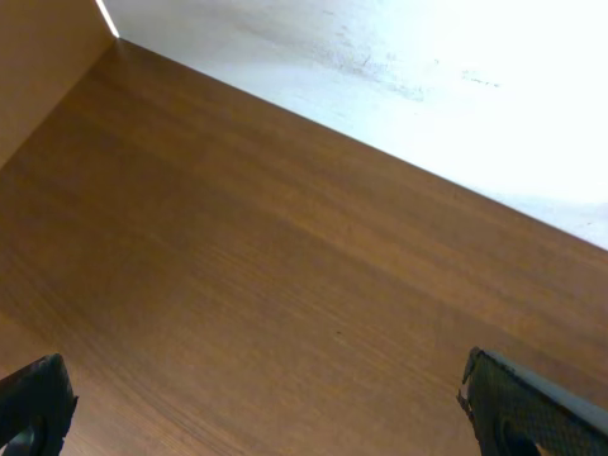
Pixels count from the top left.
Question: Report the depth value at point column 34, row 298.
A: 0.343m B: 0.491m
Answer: B

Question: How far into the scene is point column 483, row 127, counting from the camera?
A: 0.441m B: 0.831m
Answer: A

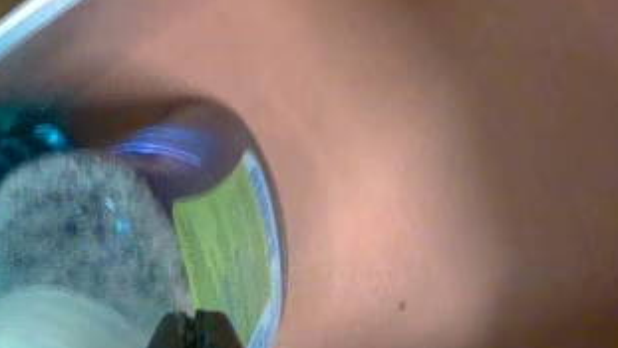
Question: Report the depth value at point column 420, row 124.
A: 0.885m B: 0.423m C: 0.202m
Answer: C

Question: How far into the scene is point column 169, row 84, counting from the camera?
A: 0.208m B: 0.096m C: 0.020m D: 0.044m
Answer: A

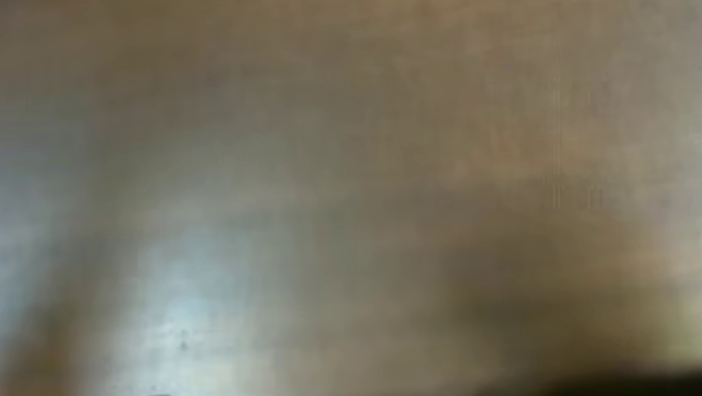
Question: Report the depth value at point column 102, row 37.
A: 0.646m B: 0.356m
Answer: B

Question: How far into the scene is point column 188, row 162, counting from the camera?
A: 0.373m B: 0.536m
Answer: A

